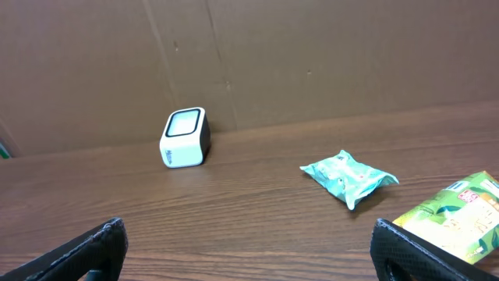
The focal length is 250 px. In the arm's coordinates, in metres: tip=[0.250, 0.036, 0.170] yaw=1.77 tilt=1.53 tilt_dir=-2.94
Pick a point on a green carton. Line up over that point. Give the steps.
Green carton: at (457, 215)
Spot straight below the gripper: below the picture
Gap right in the picture ≈ 0.180 m
Gap up in the picture ≈ 0.117 m
Picture right, in the arm's axes = (cos(yaw), sin(yaw)) = (cos(1.77), sin(1.77)) = (-0.198, 0.980)
Picture up, in the arm's axes = (-sin(yaw), cos(yaw)) = (-0.980, -0.198)
Move = gap right × picture right + gap up × picture up = 0.180 × (-0.198, 0.980) + 0.117 × (-0.980, -0.198) = (-0.150, 0.153) m
New position = tip + move = (0.250, 0.036) + (-0.150, 0.153) = (0.100, 0.189) m
Length of the move = √((-0.150)² + 0.153²) = 0.214 m
Lined up before the move (within 0.02 m)? 0.214 ≥ 0.02, so no
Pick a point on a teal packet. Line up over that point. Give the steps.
Teal packet: at (348, 176)
Spot straight below the gripper: below the picture
Gap right in the picture ≈ 0.113 m
Gap up in the picture ≈ 0.228 m
Picture right, in the arm's axes = (cos(yaw), sin(yaw)) = (cos(1.77), sin(1.77)) = (-0.198, 0.980)
Picture up, in the arm's axes = (-sin(yaw), cos(yaw)) = (-0.980, -0.198)
Move = gap right × picture right + gap up × picture up = 0.113 × (-0.198, 0.980) + 0.228 × (-0.980, -0.198) = (-0.246, 0.066) m
New position = tip + move = (0.250, 0.036) + (-0.246, 0.066) = (0.004, 0.102) m
Length of the move = √((-0.246)² + 0.066²) = 0.255 m
Lined up before the move (within 0.02 m)? 0.255 ≥ 0.02, so no
